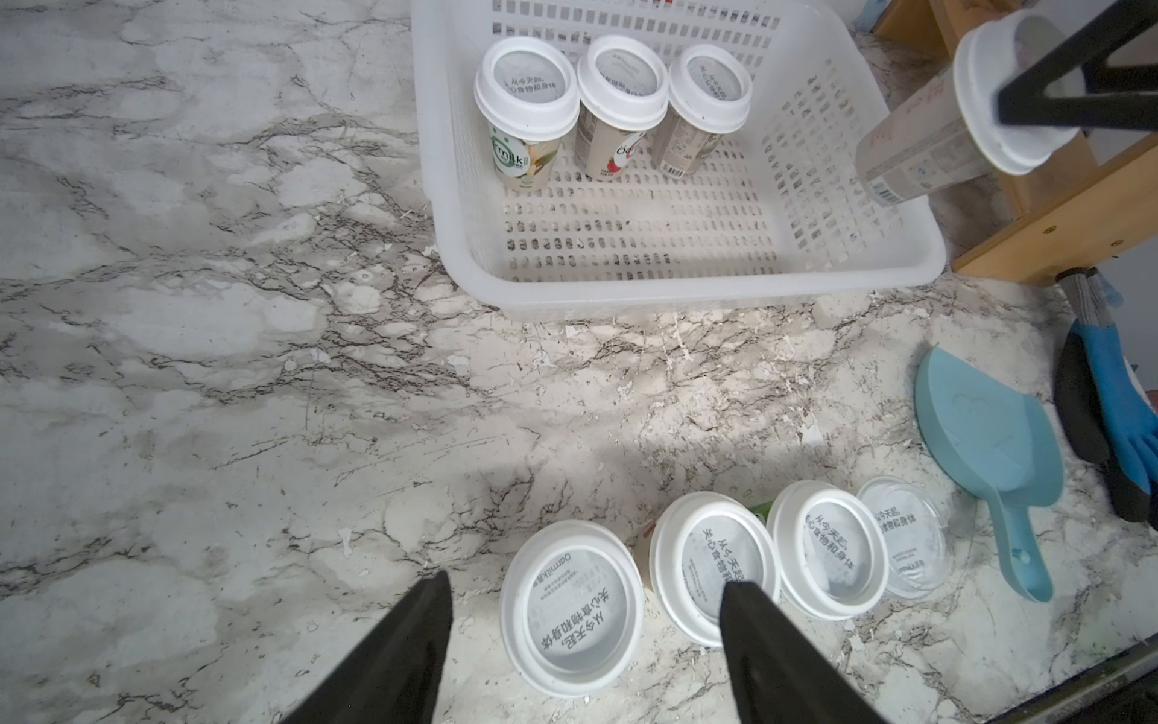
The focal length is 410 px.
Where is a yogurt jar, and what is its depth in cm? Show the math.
Pixel: (525, 79)
Opposite edges: (488, 124), (578, 97)
Size in the image = sqrt((578 - 488)^2 + (124 - 97)^2) = 94 px
Physical size: about 6.3 cm
Depth = focal length * physical size / size in the image = 410 * 6.3 / 94 = 27.5 cm
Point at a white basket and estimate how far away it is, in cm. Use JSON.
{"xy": [769, 230], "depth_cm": 38.9}
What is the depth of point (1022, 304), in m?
0.46
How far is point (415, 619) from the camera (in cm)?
8.0
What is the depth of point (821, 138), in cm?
33.8
